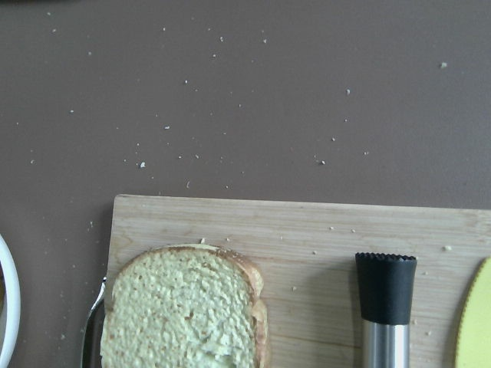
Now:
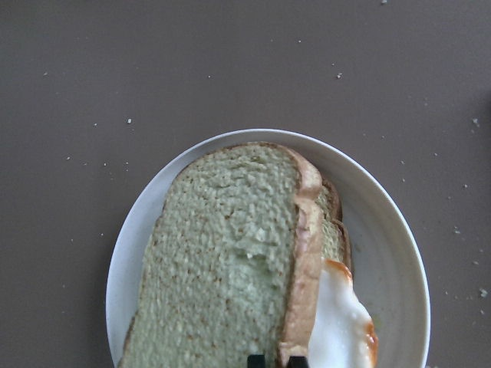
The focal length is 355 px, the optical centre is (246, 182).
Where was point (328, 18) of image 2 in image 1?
[37, 114]
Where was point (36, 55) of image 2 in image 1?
out of view
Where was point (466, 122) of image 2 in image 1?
[86, 223]
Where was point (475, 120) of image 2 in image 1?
[90, 224]
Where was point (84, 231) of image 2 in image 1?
out of view
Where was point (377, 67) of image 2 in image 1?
[53, 165]
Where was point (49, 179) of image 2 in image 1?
out of view
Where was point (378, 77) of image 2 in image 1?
[52, 174]
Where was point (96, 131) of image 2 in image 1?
out of view
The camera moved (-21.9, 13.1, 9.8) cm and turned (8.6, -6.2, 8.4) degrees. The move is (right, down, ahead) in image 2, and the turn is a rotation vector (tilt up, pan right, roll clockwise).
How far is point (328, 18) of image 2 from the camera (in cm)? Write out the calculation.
Match in image 1: (37, 114)
Lens distortion: small
Corrected for the turn = (37, 114) rotated by (-8.6, 6.2, -8.4) degrees = (84, 197)
Shift in x = 84 - 328 = -244 px
Pixels from centre = 84 - 246 = -162 px
Depth = (focal length * move right - pixels from centre * move ahead) / shift = (355 * (-21.9) - (-162) * 9.8) / (-244) = (-7774.5 - (-1587.6)) / (-244) = -6186.9 / (-244) = 25.4 cm
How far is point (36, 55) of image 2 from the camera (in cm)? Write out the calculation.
Match in image 1: out of view, so can't triangulate
Depth by eye ≈ 38.2 cm
